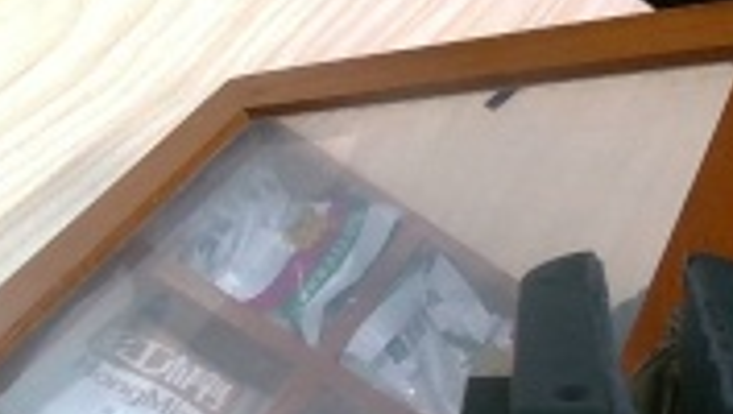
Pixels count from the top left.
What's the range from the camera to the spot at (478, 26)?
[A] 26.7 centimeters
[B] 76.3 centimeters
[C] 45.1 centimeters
[C]
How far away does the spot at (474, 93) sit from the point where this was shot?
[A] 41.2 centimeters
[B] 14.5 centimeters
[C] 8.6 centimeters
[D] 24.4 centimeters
[D]
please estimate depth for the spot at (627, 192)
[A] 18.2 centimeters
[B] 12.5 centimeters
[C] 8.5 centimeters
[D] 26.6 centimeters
[A]
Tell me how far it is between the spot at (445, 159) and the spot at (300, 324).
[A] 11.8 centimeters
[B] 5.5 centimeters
[B]
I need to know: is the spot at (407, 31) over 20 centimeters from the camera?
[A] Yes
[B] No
[A]
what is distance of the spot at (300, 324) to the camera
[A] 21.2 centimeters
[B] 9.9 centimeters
[A]
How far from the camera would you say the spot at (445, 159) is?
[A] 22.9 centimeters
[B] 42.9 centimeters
[A]
